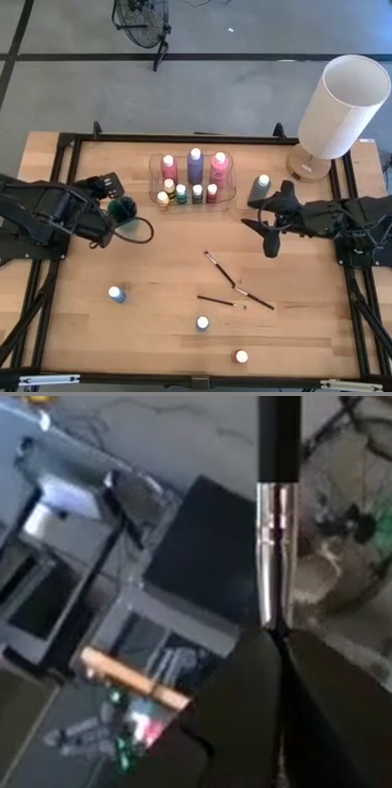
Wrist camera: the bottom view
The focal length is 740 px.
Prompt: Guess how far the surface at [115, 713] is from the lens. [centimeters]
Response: About 331.3 centimeters

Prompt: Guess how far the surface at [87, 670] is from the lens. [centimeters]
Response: About 310.4 centimeters

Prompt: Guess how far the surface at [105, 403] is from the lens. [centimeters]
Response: About 274.3 centimeters

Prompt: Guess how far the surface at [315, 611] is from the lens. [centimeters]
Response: About 202.1 centimeters

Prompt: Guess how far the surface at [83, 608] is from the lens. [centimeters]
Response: About 347.8 centimeters

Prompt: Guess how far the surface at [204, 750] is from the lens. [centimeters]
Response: About 7.0 centimeters

